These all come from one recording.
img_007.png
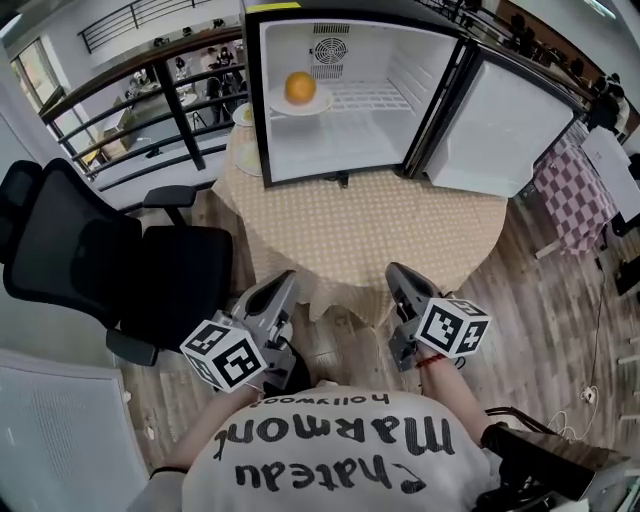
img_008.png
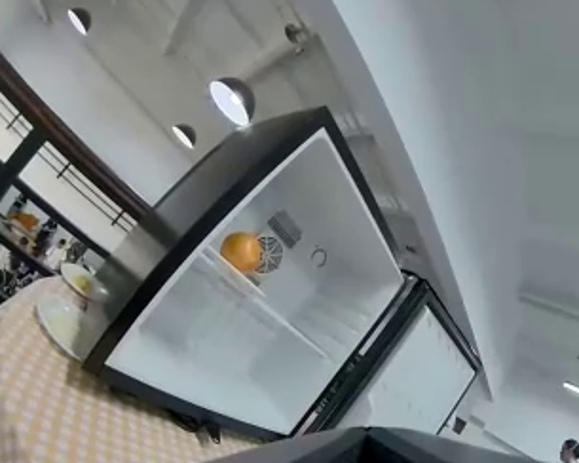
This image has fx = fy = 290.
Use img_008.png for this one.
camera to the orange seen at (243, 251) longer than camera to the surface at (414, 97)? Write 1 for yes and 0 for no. 0
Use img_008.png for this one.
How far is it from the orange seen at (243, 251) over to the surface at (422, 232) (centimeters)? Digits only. 193.4
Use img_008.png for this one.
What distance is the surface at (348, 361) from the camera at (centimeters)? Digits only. 52.2
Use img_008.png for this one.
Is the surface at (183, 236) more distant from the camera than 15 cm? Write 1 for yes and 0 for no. 1
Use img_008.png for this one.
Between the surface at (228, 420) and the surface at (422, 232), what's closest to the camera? surface at (228, 420)
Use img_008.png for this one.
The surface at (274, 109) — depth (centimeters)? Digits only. 483.3
